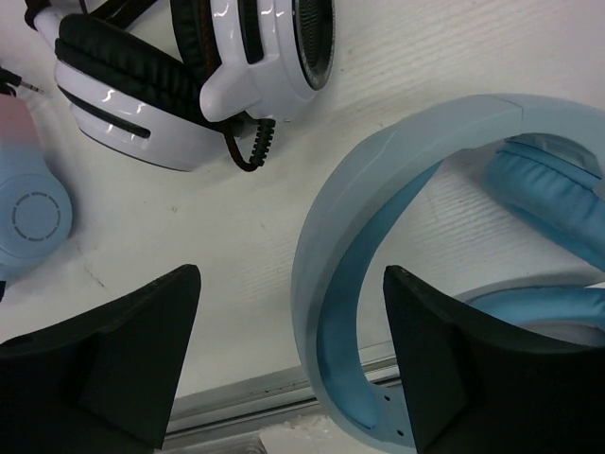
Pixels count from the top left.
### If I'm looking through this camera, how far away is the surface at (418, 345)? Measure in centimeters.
10.2 centimeters.

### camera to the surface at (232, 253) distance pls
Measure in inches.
10.7 inches.

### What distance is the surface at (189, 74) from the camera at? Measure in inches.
6.5 inches.

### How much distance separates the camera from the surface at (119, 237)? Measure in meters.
0.287 meters.

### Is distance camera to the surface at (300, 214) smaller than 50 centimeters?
Yes.

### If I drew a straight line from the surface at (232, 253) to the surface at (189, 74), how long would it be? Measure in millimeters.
139 millimeters.

